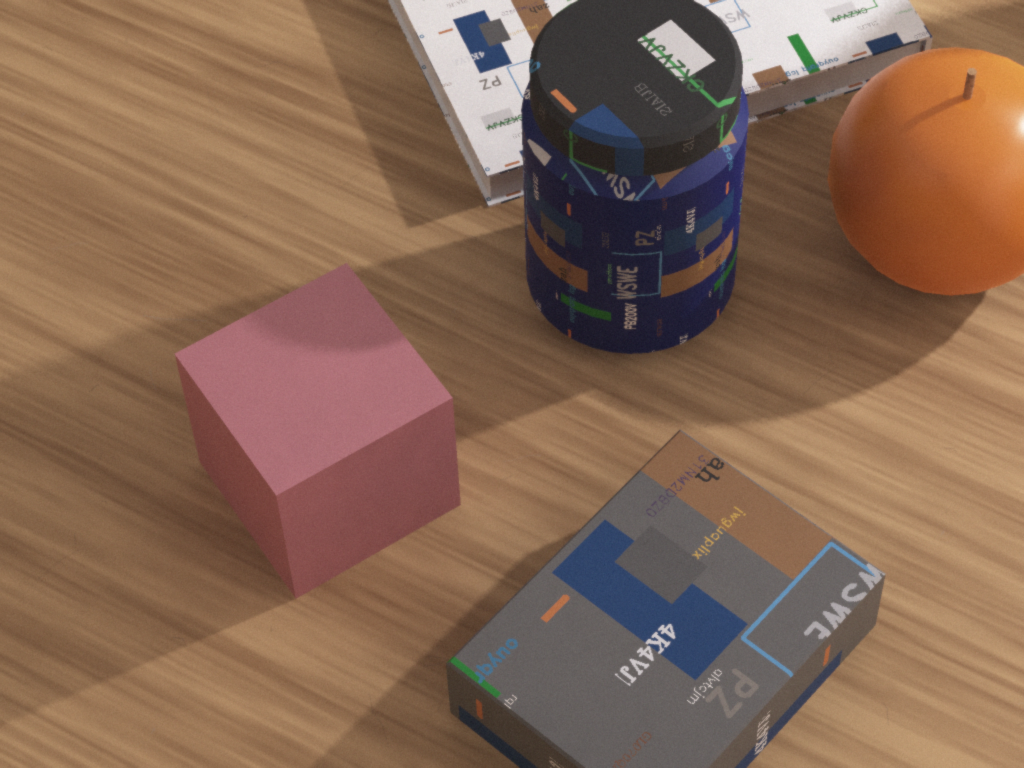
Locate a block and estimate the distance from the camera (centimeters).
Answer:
(321, 428), 64.3 centimeters

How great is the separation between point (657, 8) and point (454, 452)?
0.420ft

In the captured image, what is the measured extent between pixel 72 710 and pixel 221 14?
24.4 centimetres

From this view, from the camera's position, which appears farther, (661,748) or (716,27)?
(716,27)

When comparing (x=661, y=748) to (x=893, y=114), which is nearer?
(x=661, y=748)

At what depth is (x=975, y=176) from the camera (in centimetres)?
67.7

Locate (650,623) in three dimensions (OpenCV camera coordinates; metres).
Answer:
(0.035, 0.060, 0.636)

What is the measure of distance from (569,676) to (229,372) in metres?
0.118

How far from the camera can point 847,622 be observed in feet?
2.104

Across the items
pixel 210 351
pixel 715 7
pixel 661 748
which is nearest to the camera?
pixel 661 748

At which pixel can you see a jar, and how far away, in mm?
[633, 171], 648 mm

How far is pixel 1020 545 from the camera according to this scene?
0.680 metres

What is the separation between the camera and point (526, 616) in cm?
63.8

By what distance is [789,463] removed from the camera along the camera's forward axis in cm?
69.6

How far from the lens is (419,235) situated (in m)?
0.743

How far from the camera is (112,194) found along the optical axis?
0.755 metres

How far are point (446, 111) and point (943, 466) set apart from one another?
0.189 meters

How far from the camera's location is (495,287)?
73.2 cm

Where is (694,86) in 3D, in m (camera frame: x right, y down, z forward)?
(0.047, -0.076, 0.649)
